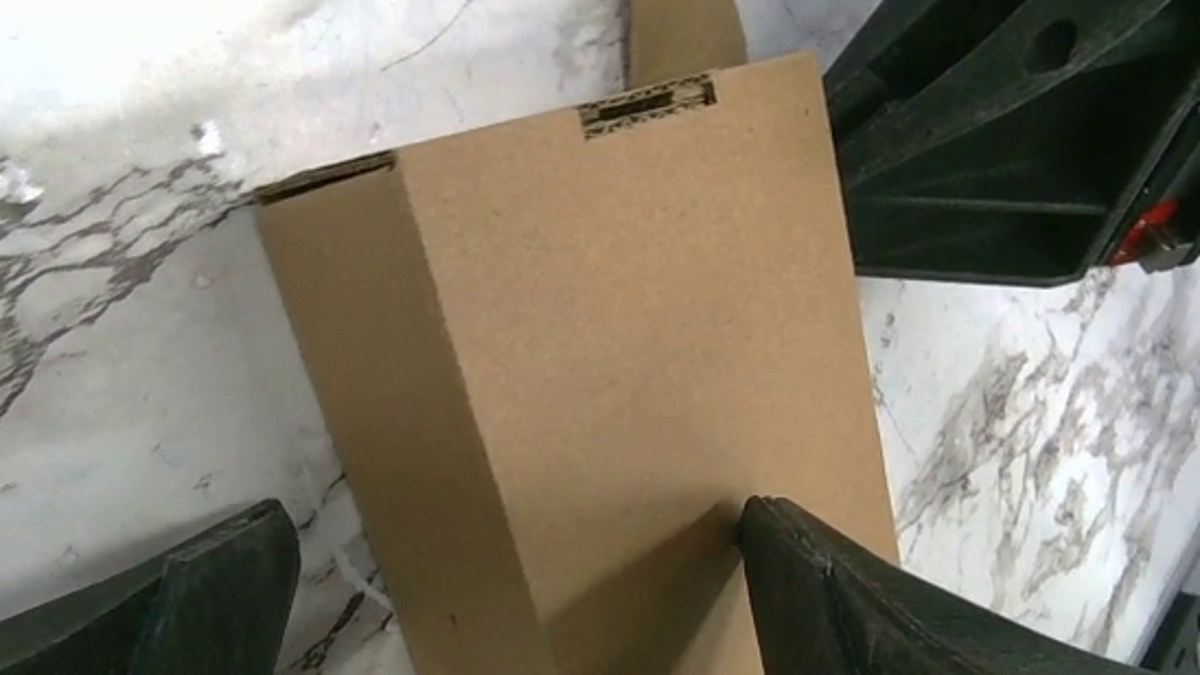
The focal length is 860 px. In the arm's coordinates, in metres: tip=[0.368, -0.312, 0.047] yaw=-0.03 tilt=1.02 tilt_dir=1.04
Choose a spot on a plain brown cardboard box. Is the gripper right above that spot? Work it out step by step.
Plain brown cardboard box: pixel (579, 332)
Spot straight below the gripper: (518, 517)
Error right in the image ≈ -0.007 m, ignoring height (the point only appears right of the landing spot because of the viewpoint)
Error up in the image ≈ 0.031 m
Image right, in the arm's axes = (cos(yaw), sin(yaw)) = (cos(-0.03), sin(-0.03)) = (1.000, -0.030)
Image up, in the arm's axes = (-sin(yaw), cos(yaw)) = (0.030, 1.000)
Move = error right * image right + error up * image up = -0.007 * (1.000, -0.030) + 0.031 * (0.030, 1.000) = (-0.006, 0.031) m
Goal = tip + move = (0.368, -0.312) + (-0.006, 0.031) = (0.362, -0.281) m
Length of the move = sqrt((-0.006)^2 + 0.031^2) = 0.032 m
Lined up (within 0.02 m)? 0.032 >= 0.02, so no
